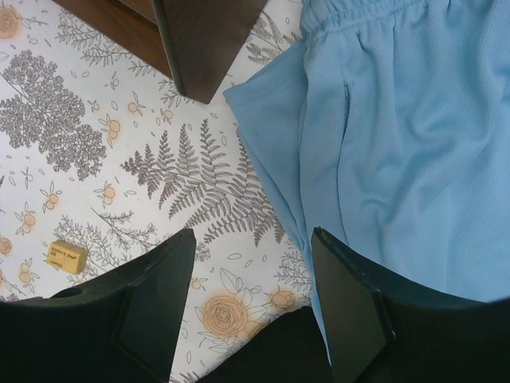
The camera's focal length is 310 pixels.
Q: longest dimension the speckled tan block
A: 3.5cm
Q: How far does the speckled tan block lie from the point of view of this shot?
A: 28.7cm
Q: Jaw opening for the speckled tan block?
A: 2.3cm
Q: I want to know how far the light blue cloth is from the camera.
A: 20.2cm
